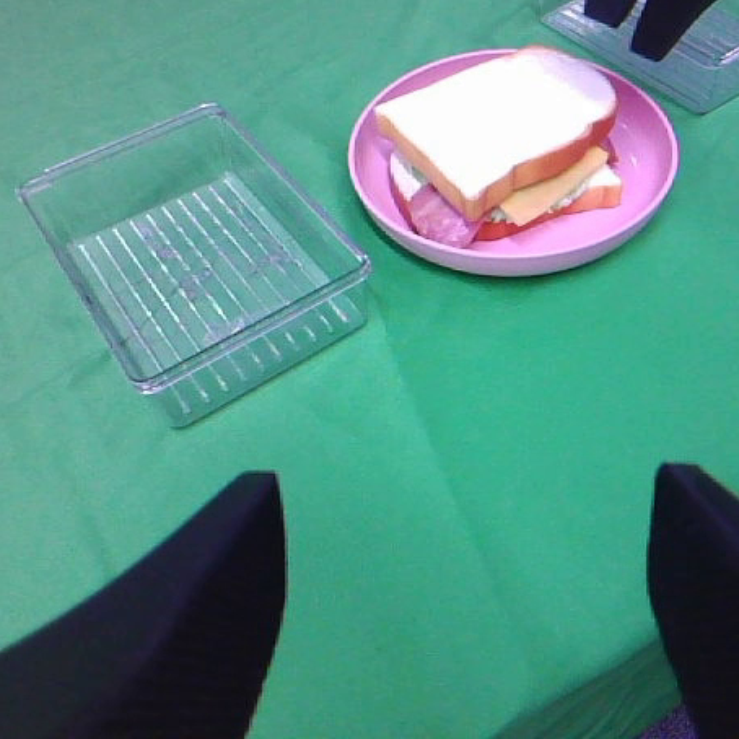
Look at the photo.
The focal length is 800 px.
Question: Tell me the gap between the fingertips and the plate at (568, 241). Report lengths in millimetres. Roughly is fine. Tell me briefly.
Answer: My estimate: 386 millimetres.

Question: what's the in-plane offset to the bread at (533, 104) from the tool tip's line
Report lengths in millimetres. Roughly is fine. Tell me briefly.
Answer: Approximately 50 millimetres to the right and 16 millimetres up.

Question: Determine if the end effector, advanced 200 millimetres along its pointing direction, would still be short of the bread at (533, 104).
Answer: Yep

